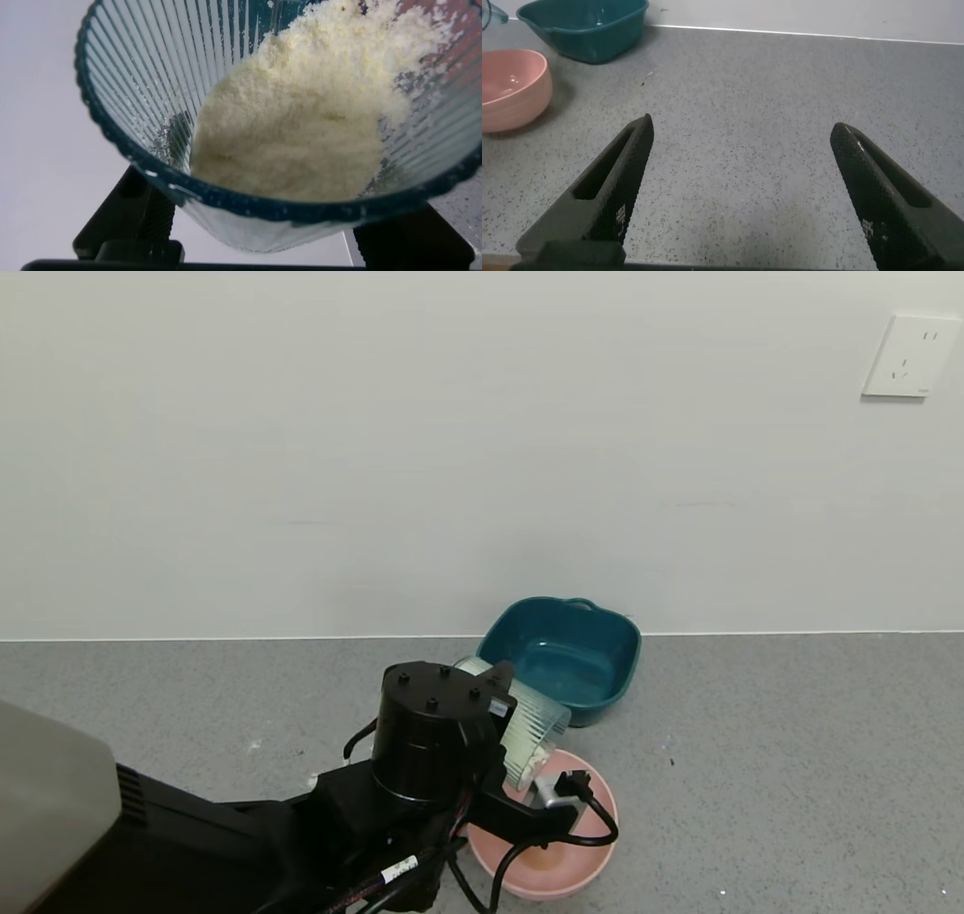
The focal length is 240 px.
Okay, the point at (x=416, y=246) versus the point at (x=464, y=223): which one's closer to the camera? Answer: point at (x=416, y=246)
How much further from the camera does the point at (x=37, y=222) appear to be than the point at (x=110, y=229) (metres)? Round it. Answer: 0.29
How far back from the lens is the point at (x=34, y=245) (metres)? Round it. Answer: 0.36
